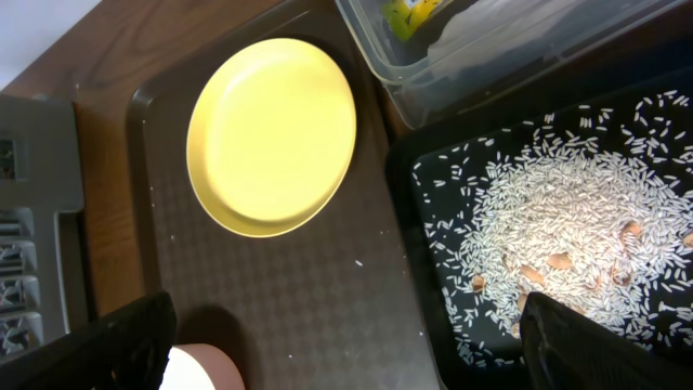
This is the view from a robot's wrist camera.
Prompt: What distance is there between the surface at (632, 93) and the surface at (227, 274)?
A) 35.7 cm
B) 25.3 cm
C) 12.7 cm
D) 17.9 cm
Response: A)

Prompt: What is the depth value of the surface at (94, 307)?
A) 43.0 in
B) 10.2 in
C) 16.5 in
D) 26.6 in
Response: C)

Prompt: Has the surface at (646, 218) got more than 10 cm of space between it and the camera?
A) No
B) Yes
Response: B)

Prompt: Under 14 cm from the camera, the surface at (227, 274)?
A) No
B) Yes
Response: A)

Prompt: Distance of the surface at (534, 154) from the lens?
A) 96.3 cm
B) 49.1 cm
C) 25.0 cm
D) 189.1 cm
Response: C)

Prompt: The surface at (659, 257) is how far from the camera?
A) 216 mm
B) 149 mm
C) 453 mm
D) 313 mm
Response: A)

